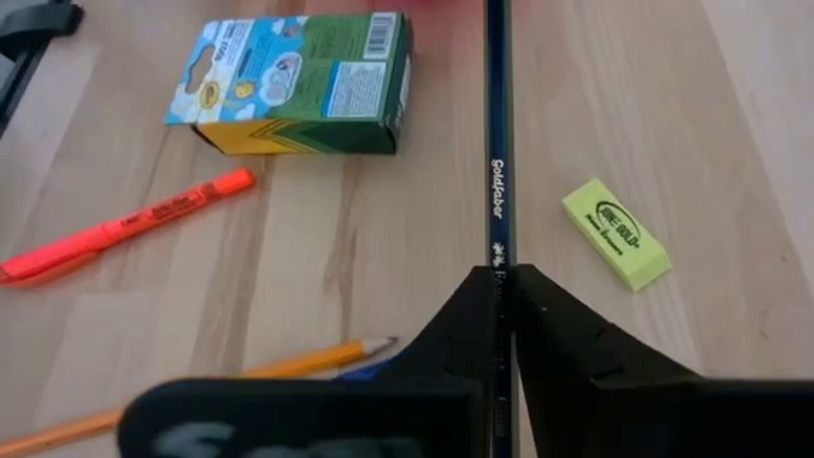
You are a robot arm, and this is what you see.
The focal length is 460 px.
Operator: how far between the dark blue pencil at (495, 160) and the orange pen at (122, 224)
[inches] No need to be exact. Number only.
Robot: 8
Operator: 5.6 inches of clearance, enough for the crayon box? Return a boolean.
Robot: true
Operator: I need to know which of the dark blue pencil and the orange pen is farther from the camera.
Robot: orange pen
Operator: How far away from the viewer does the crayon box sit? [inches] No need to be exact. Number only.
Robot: 9
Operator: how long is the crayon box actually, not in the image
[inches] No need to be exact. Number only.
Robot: 5
